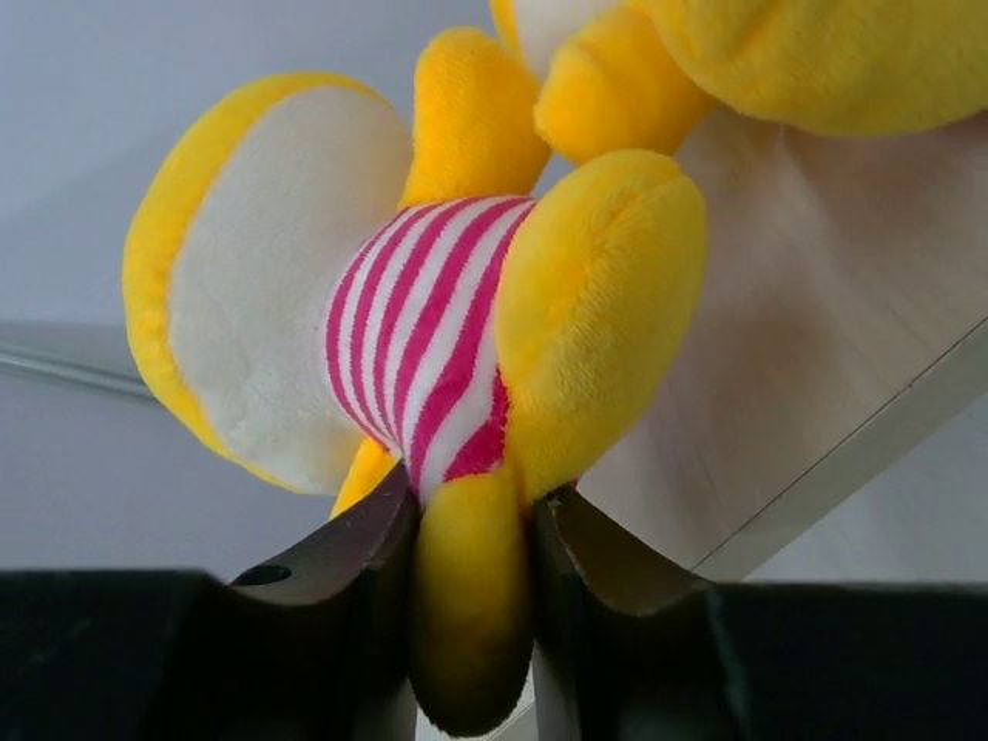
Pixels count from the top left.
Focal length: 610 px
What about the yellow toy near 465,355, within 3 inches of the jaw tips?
Yes.

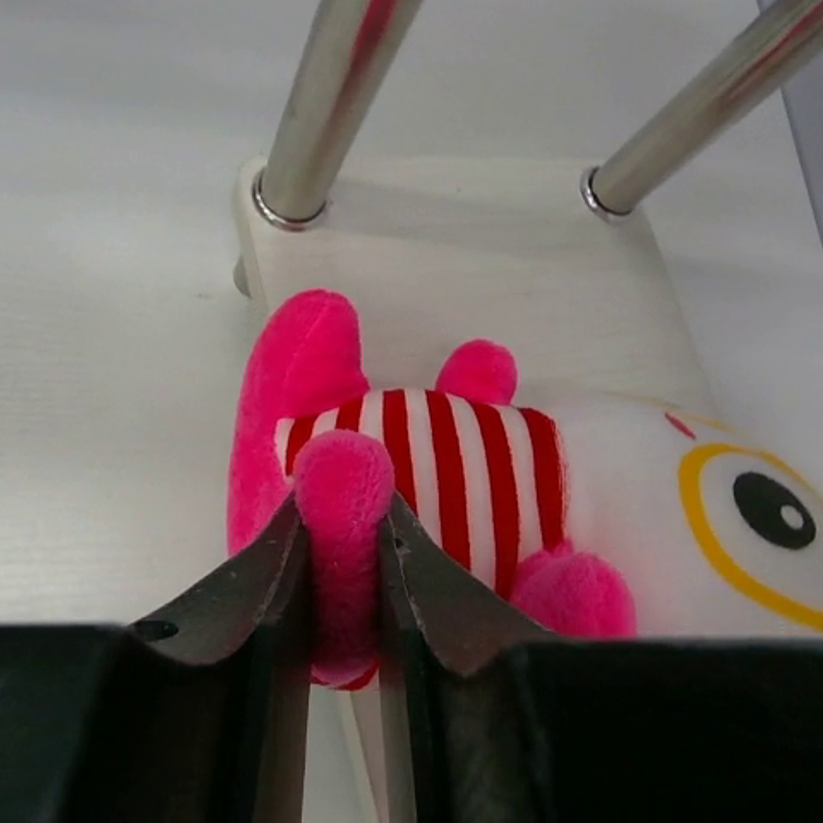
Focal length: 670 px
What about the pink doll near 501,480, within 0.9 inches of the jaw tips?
No.

